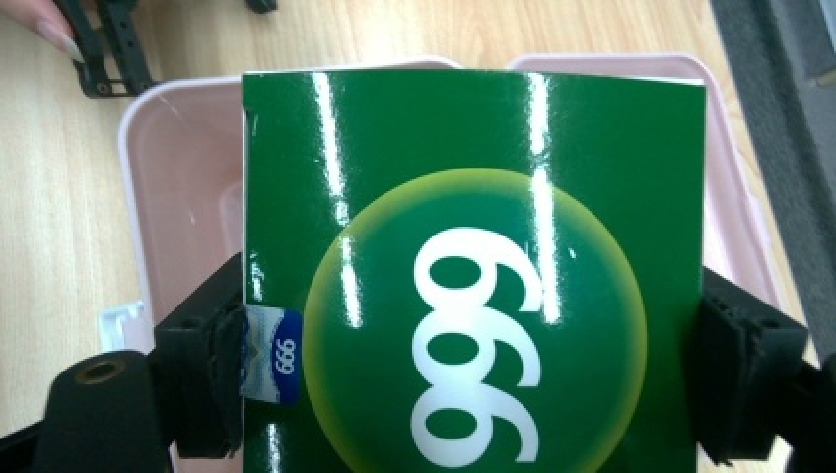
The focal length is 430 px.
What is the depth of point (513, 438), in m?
0.073
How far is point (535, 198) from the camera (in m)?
0.071
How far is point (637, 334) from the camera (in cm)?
7.3
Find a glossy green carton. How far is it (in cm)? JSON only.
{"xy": [474, 223], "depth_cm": 7.1}
